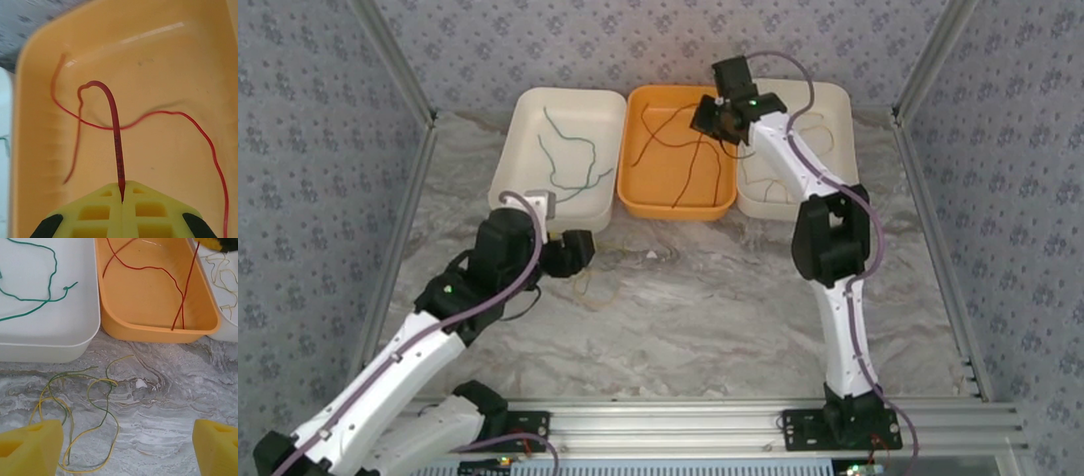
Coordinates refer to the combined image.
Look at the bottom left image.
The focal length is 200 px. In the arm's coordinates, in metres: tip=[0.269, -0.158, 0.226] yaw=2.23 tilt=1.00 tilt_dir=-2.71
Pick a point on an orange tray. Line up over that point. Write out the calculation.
Orange tray: pixel (152, 333)
Spot straight below the gripper: (76, 453)
Gap right in the picture ≈ 0.095 m
Gap up in the picture ≈ 0.182 m
Picture right, in the arm's axes = (cos(yaw), sin(yaw)) = (cos(2.23), sin(2.23)) = (-0.612, 0.790)
Picture up, in the arm's axes = (-sin(yaw), cos(yaw)) = (-0.790, -0.612)
Move = gap right × picture right + gap up × picture up = 0.095 × (-0.612, 0.790) + 0.182 × (-0.790, -0.612) = (-0.202, -0.036) m
New position = tip + move = (0.269, -0.158) + (-0.202, -0.036) = (0.067, -0.194) m
Length of the move = √((-0.202)² + (-0.036)²) = 0.205 m
Lined up before the move (within 0.02 m)? 0.205 ≥ 0.02, so no
